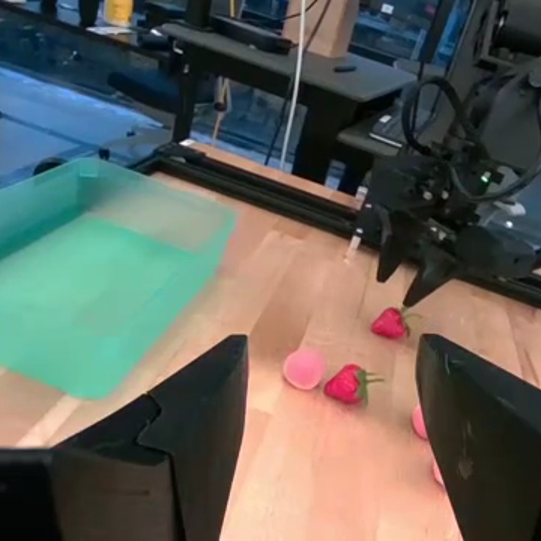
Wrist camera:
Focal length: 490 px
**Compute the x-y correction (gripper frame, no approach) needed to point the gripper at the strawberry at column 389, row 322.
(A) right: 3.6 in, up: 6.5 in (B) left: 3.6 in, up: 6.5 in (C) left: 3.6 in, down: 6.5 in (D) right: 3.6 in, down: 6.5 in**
D

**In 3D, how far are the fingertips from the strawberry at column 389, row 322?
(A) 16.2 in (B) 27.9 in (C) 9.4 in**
A

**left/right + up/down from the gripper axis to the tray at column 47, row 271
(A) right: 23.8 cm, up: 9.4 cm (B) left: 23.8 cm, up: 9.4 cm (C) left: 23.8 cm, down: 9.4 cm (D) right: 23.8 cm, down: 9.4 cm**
C

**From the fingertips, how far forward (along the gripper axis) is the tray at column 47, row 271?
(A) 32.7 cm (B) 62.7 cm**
A

